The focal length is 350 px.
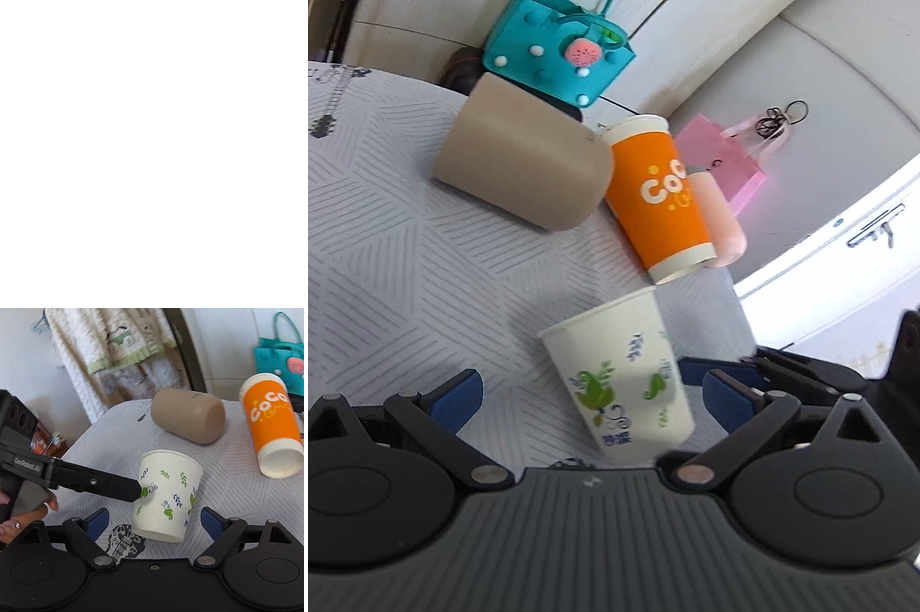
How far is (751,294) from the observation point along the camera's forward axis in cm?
97.3

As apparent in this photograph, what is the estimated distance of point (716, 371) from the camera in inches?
5.17

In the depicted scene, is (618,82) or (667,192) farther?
(618,82)

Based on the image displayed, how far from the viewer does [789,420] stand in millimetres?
80

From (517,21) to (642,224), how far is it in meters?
0.56

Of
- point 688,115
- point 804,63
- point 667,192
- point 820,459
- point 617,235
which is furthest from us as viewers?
point 688,115

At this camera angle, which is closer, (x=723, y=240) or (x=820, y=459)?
(x=820, y=459)

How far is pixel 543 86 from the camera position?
65.6 centimetres

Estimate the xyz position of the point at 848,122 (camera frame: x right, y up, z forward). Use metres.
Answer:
(0.620, 0.461, 0.665)

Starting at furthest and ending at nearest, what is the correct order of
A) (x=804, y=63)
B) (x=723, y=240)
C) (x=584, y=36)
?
(x=804, y=63) > (x=584, y=36) > (x=723, y=240)

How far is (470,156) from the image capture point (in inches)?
6.63

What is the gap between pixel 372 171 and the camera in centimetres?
16.5

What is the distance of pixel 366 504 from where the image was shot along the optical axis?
4.3cm

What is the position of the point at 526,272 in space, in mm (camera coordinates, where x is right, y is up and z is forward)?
(-55, 21, 215)

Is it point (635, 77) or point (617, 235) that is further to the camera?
point (635, 77)

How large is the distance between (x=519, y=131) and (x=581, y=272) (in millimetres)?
109

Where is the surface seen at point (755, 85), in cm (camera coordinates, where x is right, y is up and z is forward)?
(45.5, 67.8, 87.8)

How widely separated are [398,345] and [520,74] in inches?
27.77

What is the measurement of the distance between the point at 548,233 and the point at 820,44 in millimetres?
1083

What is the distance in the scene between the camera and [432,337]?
0.16m

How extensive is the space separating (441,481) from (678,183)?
270mm

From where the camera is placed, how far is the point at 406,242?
0.544 ft

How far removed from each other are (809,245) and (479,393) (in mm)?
895
